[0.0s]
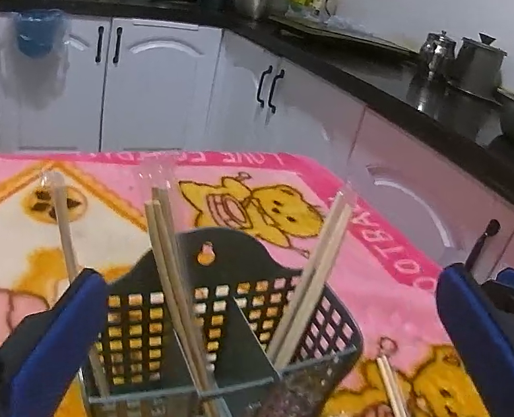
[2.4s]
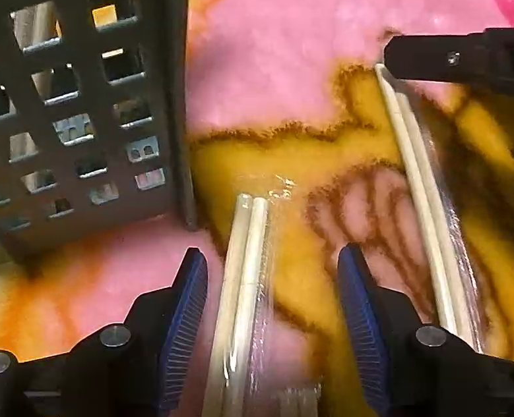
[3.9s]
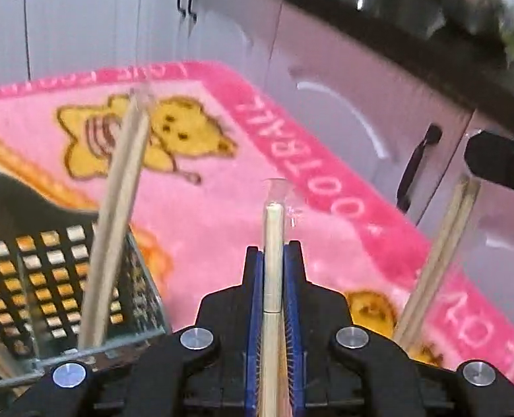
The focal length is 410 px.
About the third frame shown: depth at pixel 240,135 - 50.6 cm
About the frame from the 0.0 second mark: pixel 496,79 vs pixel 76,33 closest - Pixel 496,79
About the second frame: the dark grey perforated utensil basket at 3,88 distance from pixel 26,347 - 8.5 cm
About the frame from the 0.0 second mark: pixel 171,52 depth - 133.7 cm
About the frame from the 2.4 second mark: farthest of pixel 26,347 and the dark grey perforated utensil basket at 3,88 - Pixel 26,347
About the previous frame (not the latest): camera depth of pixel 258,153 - 14.8 cm
